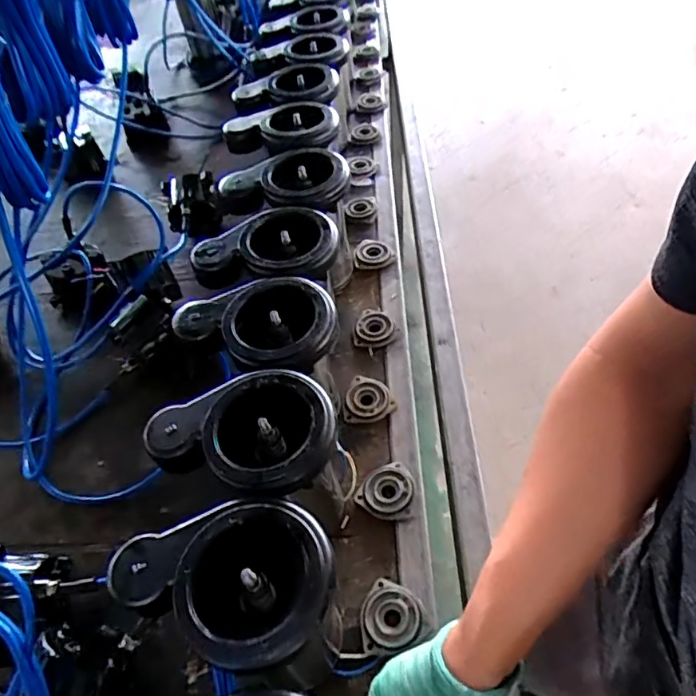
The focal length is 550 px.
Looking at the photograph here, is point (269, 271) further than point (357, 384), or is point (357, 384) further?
point (357, 384)

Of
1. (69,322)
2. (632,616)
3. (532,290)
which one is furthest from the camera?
(532,290)

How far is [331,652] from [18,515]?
39.4 centimetres

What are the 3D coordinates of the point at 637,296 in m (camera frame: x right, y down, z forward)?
(0.204, -0.036, 0.391)

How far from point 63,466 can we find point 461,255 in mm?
1559

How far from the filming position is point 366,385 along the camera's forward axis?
70.7 centimetres

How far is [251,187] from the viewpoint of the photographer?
72.6 centimetres

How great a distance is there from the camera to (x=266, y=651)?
368mm

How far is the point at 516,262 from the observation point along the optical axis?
197.7cm

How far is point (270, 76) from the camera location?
0.910 meters

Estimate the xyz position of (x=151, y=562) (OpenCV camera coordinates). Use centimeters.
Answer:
(-15.0, 16.3, 42.1)

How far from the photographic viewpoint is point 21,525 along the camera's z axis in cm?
63.1

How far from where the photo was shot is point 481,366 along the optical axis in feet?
5.467

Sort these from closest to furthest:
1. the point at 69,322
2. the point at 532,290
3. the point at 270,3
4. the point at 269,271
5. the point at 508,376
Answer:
the point at 269,271, the point at 69,322, the point at 270,3, the point at 508,376, the point at 532,290

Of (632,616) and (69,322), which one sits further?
(69,322)

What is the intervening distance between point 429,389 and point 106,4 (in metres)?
1.293

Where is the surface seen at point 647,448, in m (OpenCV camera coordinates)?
(0.205, 0.068, 0.379)

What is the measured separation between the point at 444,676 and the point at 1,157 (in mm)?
511

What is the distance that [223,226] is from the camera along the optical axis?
3.117 ft

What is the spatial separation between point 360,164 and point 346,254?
259mm

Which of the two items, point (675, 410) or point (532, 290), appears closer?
point (675, 410)

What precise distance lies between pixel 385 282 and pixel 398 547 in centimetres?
40.6

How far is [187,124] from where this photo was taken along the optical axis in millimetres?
1126
